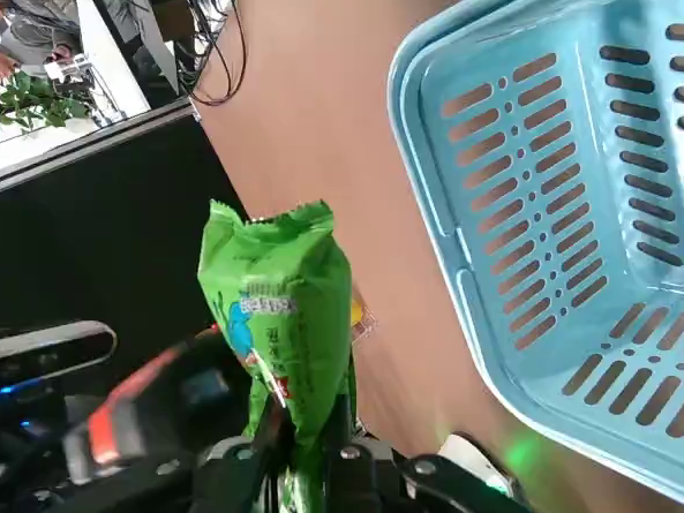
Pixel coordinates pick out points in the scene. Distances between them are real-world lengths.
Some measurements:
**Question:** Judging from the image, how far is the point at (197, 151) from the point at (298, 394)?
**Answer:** Close to 50.2 inches.

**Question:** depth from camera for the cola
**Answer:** I don't see any cola in this image.

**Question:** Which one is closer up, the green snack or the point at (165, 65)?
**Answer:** Going with the green snack.

